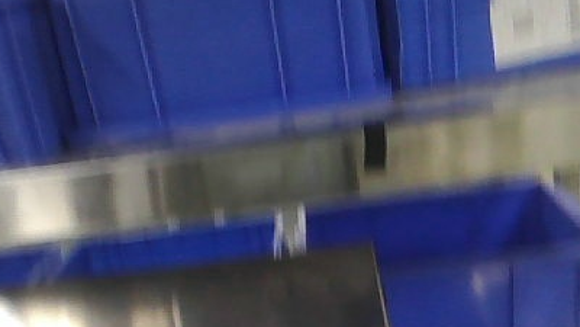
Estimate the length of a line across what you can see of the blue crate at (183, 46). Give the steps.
Physical span ≈ 32.6 cm
Endpoints: (64, 64), (375, 18)
Span in the image = sqrt((375 - 64)^2 + (64 - 18)^2) = 314 px
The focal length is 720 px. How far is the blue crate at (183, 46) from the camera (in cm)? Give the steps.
Distance from the camera = focal length * physical span / span in the image = 720 * 32.6 / 314 = 74.8 cm
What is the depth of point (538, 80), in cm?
67.8
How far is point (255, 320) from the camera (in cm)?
52.5
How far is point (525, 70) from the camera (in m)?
0.745
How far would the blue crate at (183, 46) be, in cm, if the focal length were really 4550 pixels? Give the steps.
Distance from the camera = focal length * physical span / span in the image = 4550 * 32.6 / 314 = 472.4 cm
